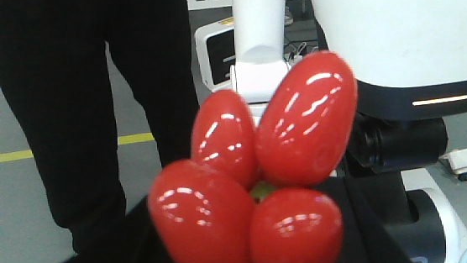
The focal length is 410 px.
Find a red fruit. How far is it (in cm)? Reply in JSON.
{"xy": [200, 208], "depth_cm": 7.5}
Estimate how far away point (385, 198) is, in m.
0.944
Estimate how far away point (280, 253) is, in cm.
7.2
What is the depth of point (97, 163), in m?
0.942
